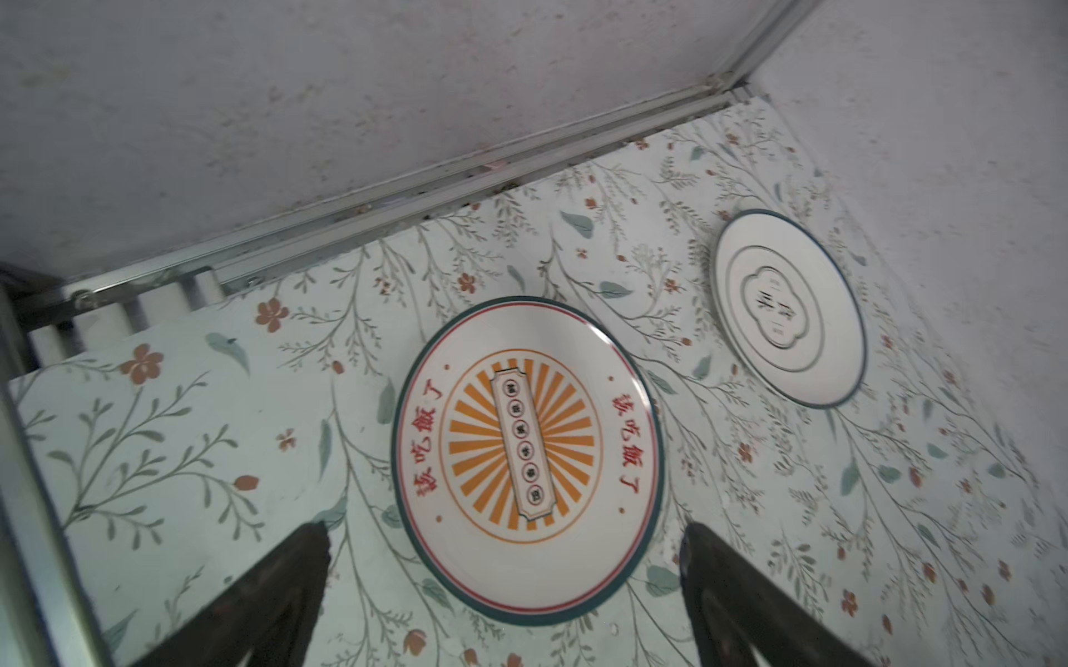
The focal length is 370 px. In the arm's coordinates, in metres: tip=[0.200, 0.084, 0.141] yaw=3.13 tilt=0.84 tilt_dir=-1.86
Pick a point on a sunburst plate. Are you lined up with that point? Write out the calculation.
Sunburst plate: at (525, 455)
Going straight down, the gripper lands at: (441, 500)
Error right in the image ≈ 0.052 m
Error up in the image ≈ 0.024 m
Image right, in the arm's axes = (cos(yaw), sin(yaw)) = (cos(3.13), sin(3.13)) = (-1.000, 0.012)
Image up, in the arm's axes = (-sin(yaw), cos(yaw)) = (-0.012, -1.000)
Move = error right · image right + error up · image up = 0.052 · (-1.000, 0.012) + 0.024 · (-0.012, -1.000) = (-0.052, -0.023) m
Goal = tip + move = (0.200, 0.084) + (-0.052, -0.023) = (0.148, 0.061) m
Length of the move = √((-0.052)² + (-0.023)²) = 0.057 m
Lined up (within 0.02 m)? 0.057 ≥ 0.02, so no
